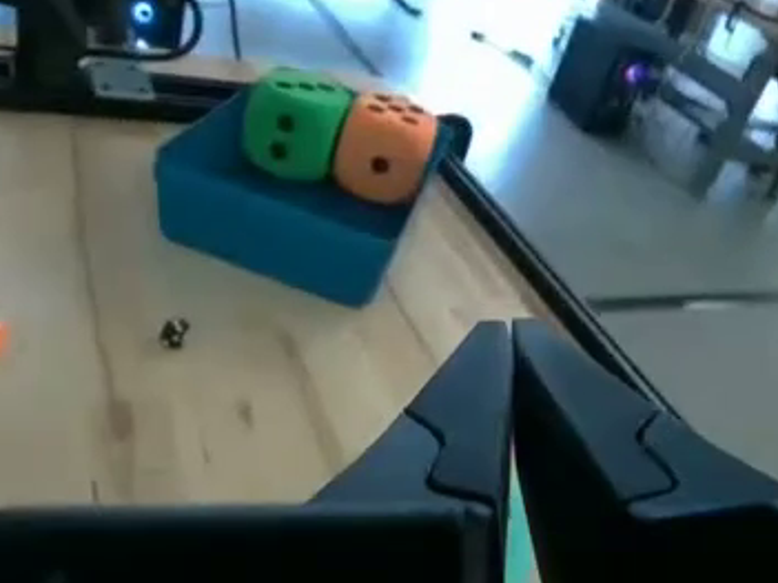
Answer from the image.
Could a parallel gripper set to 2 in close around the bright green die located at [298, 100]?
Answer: No.
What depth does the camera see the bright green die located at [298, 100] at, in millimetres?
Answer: Its depth is about 617 mm.
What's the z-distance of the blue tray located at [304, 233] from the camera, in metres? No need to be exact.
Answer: It's roughly 0.50 m from the lens.
